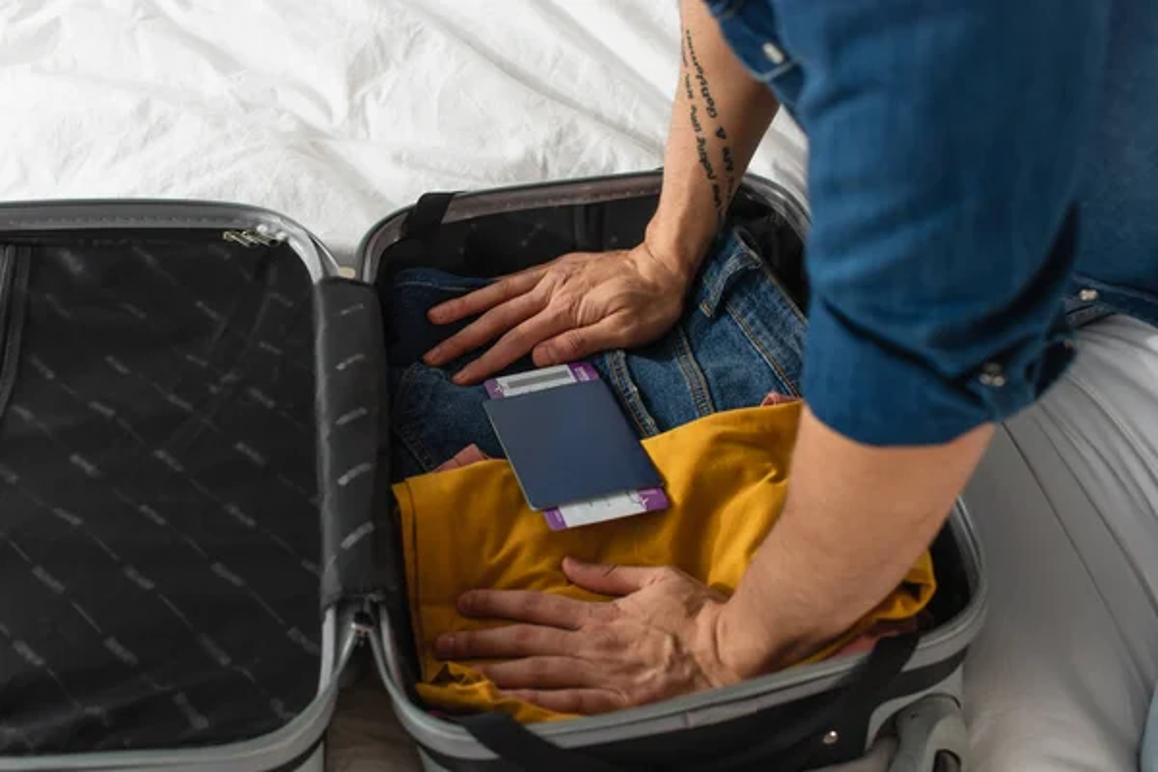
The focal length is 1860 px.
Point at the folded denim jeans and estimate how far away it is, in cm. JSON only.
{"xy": [645, 381], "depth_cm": 137.5}
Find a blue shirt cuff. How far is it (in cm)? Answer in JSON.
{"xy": [915, 385], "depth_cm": 93.5}
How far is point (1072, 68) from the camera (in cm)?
89.0
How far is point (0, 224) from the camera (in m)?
1.397
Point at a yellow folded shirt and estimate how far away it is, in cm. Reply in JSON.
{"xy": [533, 556], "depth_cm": 125.1}
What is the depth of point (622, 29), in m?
1.692
